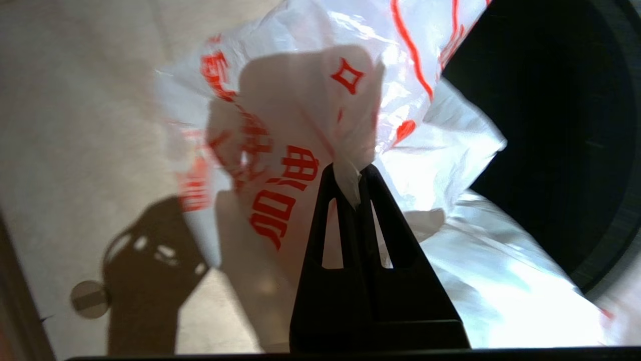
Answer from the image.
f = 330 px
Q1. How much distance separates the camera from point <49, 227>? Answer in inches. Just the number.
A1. 19

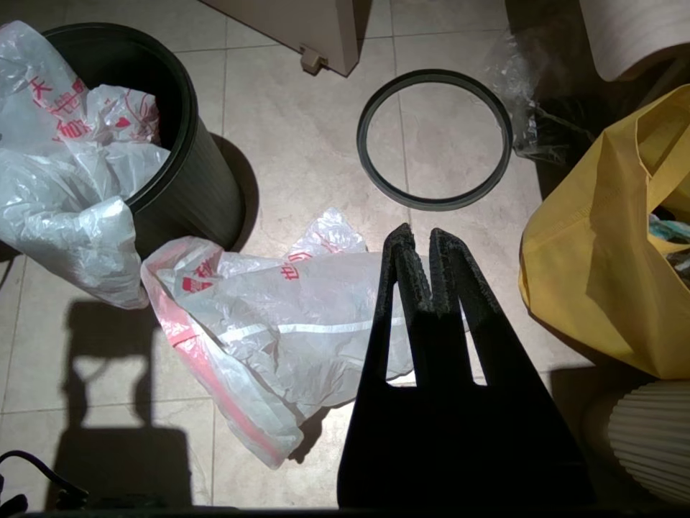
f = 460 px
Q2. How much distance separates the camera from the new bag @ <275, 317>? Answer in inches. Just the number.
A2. 20

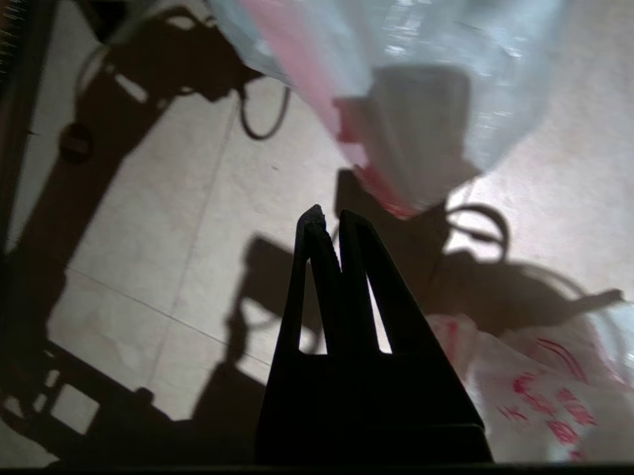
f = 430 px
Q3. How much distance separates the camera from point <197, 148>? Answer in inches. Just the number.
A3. 22

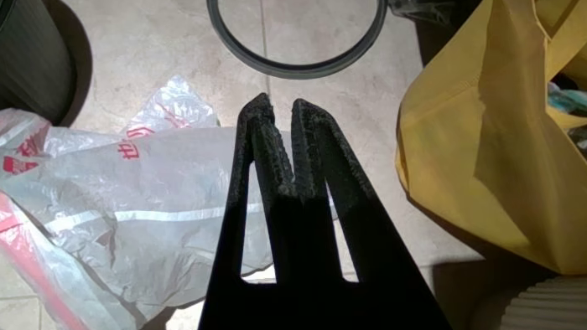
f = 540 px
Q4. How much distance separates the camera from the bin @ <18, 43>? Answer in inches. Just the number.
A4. 20

